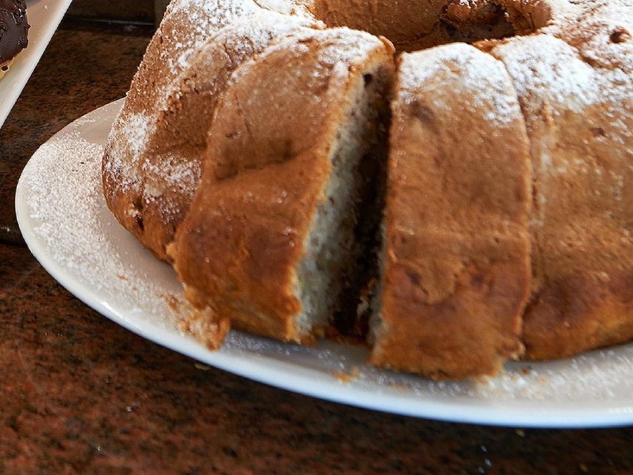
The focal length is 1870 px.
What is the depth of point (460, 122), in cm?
53.4
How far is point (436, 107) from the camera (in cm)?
53.6
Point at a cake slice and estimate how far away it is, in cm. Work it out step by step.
Position in the image: (451, 217)
Edges: (446, 378), (459, 43)
Apparent size = √((459 − 446)² + (378 − 43)²) = 335 px
Actual size ≈ 9.4 cm
Distance = focal length × actual size / apparent size = 1870 × 9.4 / 335 = 52.5 cm
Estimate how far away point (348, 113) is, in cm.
54.5
